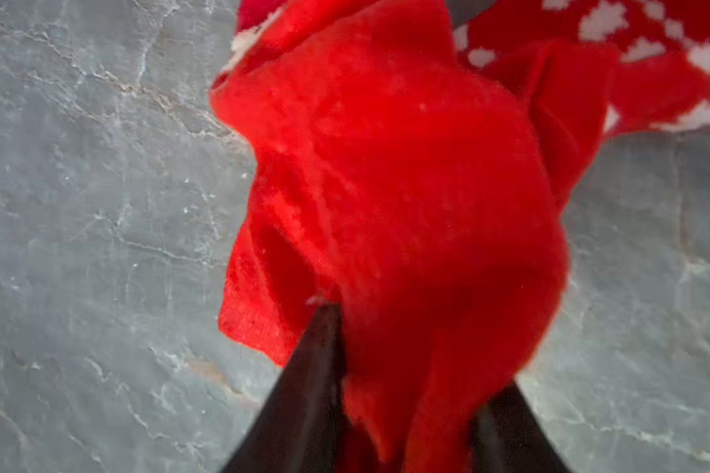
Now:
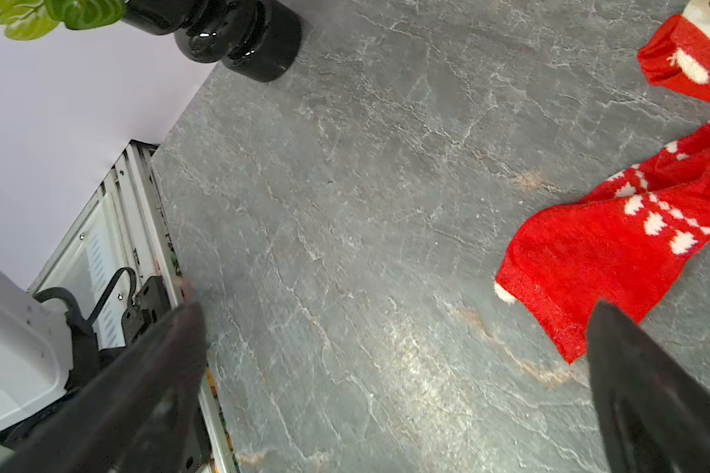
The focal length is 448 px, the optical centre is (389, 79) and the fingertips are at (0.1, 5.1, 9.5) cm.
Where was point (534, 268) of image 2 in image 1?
[267, 299]
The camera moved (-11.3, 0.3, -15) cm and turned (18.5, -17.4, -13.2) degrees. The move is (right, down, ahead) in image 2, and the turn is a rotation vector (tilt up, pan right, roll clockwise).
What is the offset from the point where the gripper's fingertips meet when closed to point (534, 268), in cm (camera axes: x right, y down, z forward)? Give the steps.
Same point in image 1: (267, 299)
Lens distortion: small
Without the rotation = (267, 299) rotated by (-18.5, 17.4, 13.2) degrees = (321, 471)
Shift in x = 321 - 534 = -213 px
Pixels from centre = 321 - 389 = -68 px
Depth = (focal length * move right - pixels from centre * move ahead) / shift = (448 * (-11.3) - (-68) * (-15)) / (-213) = (-5062.4 - 1020) / (-213) = -6082.4 / (-213) = 28.6 cm
Right of the camera: about 9.2 cm
Down from the camera: about 11.2 cm
From the fingertips = (right, down, depth) - fingertips = (9.2, 11.2, 28.6) - (0.1, 5.1, 9.5) = (9.1, 6.1, 19.1) cm
Would the fingertips close on that exact spot? no
